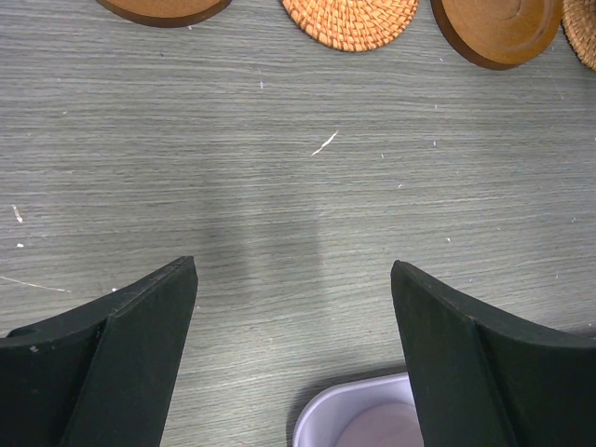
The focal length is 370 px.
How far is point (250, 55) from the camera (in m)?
0.235
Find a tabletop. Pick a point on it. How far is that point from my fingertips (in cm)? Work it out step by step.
Where the fingertips would meet: pixel (292, 266), depth ≈ 14.9 cm
Tabletop: pixel (280, 185), depth ≈ 23.7 cm
Forward = object depth - fingertip depth = 23.7 - 14.9 = 8.8 cm
Right of the fingertips ≈ -0.9 cm
Down from the fingertips ≈ -4.2 cm
Total distance = √(forward² + right² + down²) = √(8.8² + (-0.9)² + (-4.2)²) = 9.8 cm
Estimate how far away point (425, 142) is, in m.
0.262
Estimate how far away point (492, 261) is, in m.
0.273
